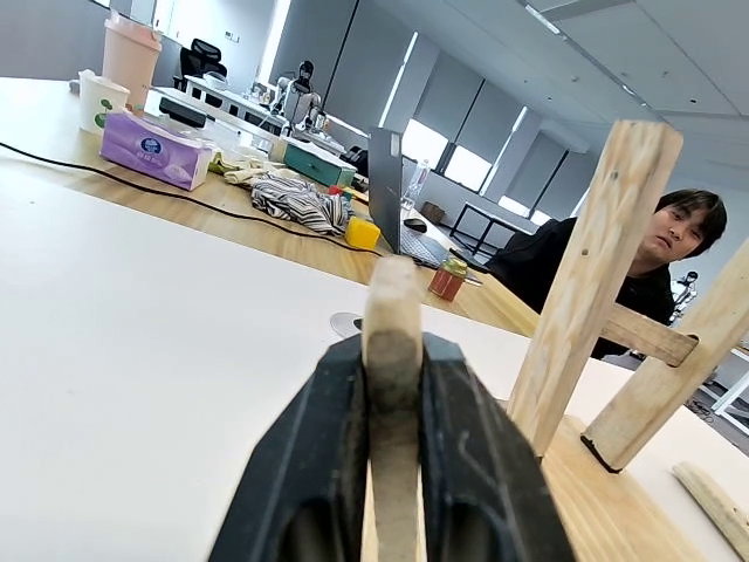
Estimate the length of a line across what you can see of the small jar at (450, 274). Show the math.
Actual size ≈ 7.6 cm
Opposite edges: (439, 296), (459, 259)
Apparent size = sqrt((459 - 439)^2 + (296 - 259)^2) = 42 px
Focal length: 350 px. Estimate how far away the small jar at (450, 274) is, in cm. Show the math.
Depth = focal length * actual size / apparent size = 350 * 7.6 / 42 = 63.3 cm
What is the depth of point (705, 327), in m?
0.264
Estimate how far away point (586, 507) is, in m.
0.237
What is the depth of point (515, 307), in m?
0.845
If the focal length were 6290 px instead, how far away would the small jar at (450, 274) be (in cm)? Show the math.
Depth = focal length * actual size / apparent size = 6290 * 7.6 / 42 = 1138.2 cm
